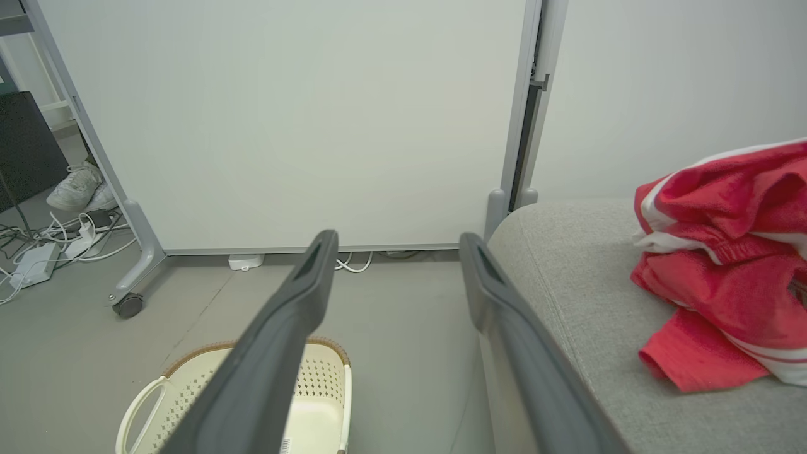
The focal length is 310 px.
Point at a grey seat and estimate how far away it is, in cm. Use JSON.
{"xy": [564, 251], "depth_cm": 37.1}
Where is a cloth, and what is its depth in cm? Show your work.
Location: (721, 212)
Edges: (719, 154), (719, 388)
Size in pixels = 388 - 154 = 234 px
Actual size ≈ 16.8 cm
Distance from the camera = focal length × actual size / size in pixels = 310 × 16.8 / 234 = 22.3 cm
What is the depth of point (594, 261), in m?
0.342
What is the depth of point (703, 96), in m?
0.616
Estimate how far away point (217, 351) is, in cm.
49.0
